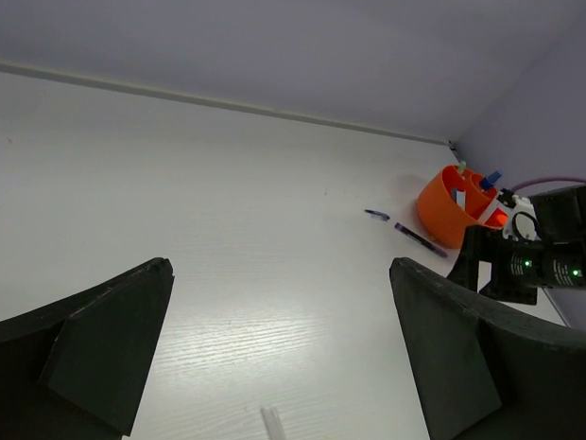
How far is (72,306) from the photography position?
0.093 m

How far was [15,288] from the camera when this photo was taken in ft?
1.219

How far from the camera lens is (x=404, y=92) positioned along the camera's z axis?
0.819 meters

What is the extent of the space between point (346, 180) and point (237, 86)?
0.271m

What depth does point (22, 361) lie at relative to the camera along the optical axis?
0.229ft

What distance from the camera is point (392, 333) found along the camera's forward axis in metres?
0.532

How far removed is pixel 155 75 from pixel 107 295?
630 mm

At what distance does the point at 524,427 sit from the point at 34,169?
54.1 cm

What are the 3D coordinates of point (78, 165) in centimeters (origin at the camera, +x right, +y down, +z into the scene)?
(-28.1, -7.2, 48.4)

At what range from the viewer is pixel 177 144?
57.8 centimetres

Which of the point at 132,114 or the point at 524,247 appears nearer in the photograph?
the point at 524,247

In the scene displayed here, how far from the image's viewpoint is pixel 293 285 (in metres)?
0.511

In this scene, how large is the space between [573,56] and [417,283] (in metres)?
0.922

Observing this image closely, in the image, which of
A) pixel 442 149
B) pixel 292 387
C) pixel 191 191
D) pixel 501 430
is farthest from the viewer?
pixel 442 149

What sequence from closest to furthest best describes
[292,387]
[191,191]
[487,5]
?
[292,387]
[191,191]
[487,5]

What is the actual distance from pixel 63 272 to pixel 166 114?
0.315m

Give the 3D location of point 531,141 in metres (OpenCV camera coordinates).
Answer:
(0.549, -0.180, 0.841)

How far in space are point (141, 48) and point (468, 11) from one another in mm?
594

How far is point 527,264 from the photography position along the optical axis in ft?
1.481

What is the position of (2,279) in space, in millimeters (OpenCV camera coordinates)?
(-294, 60, 371)

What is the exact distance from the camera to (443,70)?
2.610 feet

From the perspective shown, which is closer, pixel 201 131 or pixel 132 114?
pixel 132 114

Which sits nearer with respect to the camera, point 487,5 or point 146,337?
point 146,337
